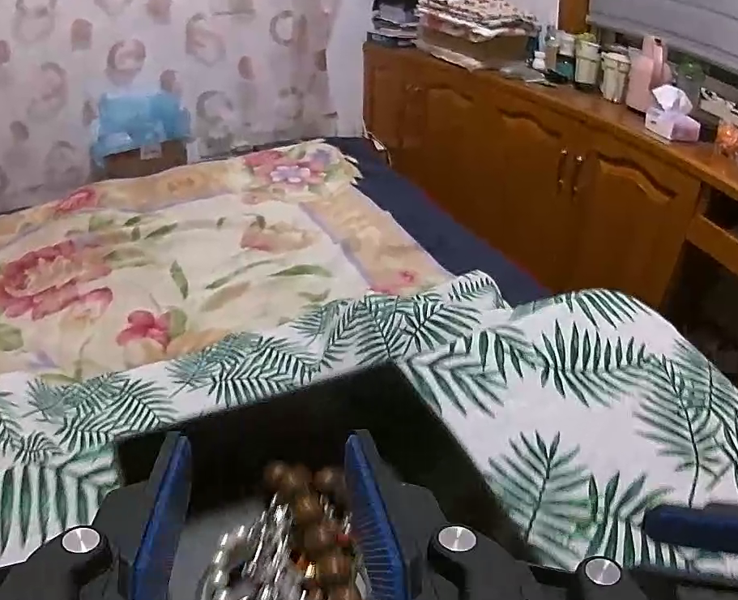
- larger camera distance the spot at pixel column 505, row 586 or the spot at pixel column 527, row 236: the spot at pixel column 527, row 236
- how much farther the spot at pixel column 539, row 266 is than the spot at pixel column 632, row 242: 33 cm
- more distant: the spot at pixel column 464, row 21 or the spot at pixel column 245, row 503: the spot at pixel column 464, row 21
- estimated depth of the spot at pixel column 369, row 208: 113 cm
